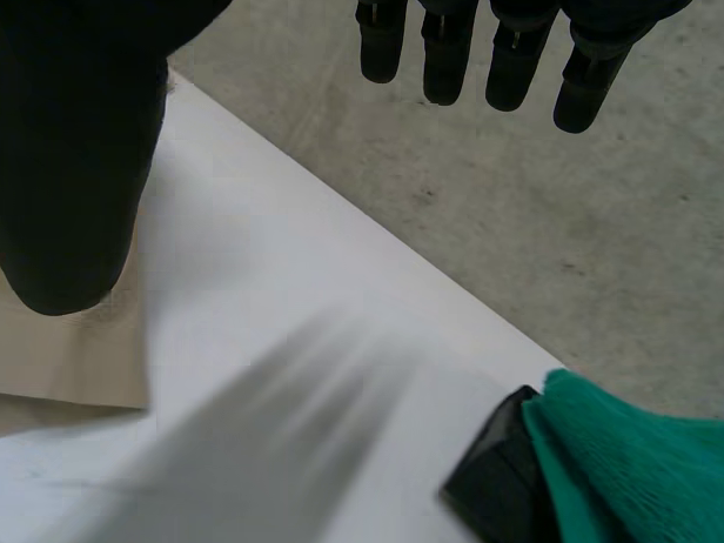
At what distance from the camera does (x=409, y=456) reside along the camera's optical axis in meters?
0.32

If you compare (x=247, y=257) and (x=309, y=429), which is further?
(x=247, y=257)

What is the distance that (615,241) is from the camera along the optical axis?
0.56 m

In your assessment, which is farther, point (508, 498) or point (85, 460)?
point (508, 498)

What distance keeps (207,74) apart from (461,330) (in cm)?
53.6

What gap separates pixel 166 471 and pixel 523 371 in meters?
0.41

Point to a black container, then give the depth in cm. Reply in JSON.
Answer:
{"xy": [493, 489], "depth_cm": 27.0}

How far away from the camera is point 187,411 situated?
256mm

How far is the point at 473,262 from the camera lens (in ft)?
2.07

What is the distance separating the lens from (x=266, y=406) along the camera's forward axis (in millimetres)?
288

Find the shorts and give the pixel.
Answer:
[58,342]

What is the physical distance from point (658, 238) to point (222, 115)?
0.59 m

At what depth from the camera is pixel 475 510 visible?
0.28 metres

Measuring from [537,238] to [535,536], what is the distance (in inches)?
16.18

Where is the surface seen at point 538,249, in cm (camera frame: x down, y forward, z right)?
(-2.8, 59.5, 22.7)

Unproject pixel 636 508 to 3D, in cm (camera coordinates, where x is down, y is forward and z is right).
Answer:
(10.5, 20.4, 12.1)

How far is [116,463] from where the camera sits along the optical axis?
0.21 metres

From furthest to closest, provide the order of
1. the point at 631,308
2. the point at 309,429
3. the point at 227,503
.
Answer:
the point at 631,308
the point at 309,429
the point at 227,503

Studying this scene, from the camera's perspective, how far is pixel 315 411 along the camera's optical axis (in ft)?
1.00
